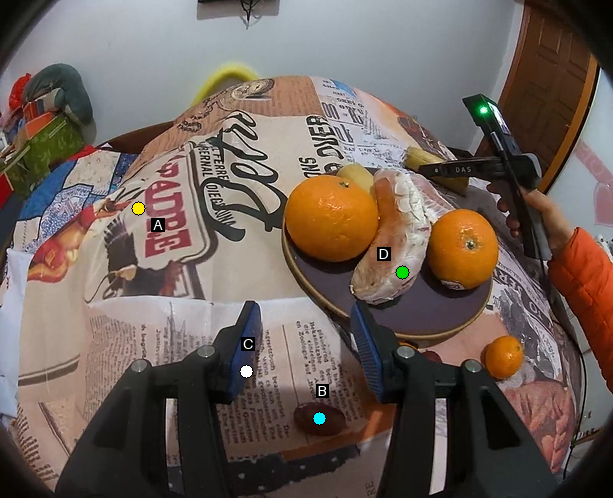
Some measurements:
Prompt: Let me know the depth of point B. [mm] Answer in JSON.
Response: {"value_mm": 94}

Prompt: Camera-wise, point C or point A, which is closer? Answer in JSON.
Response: {"value": "point C"}

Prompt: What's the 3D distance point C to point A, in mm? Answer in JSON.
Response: {"value_mm": 177}

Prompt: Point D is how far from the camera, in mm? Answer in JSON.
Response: {"value_mm": 131}

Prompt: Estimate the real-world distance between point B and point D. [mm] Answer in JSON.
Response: {"value_mm": 93}

